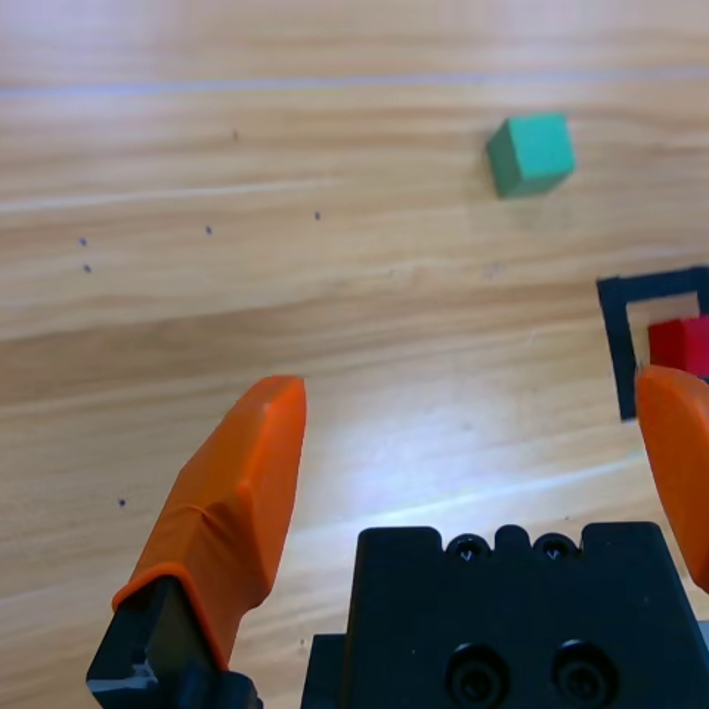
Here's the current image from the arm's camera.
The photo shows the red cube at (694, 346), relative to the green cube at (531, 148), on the right.
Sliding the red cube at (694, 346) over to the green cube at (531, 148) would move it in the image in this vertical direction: up.
